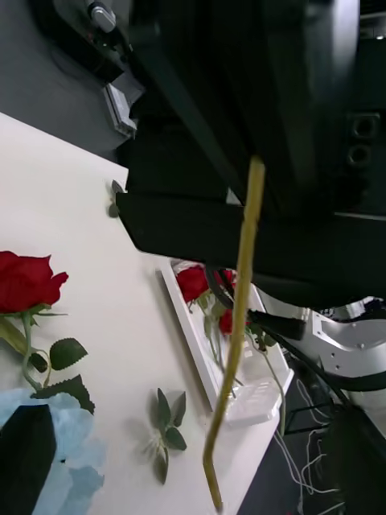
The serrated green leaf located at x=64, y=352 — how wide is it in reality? ~3.4 centimetres
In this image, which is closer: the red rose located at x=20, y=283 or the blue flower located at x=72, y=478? The blue flower
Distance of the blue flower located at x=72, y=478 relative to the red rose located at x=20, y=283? ~18.6 centimetres
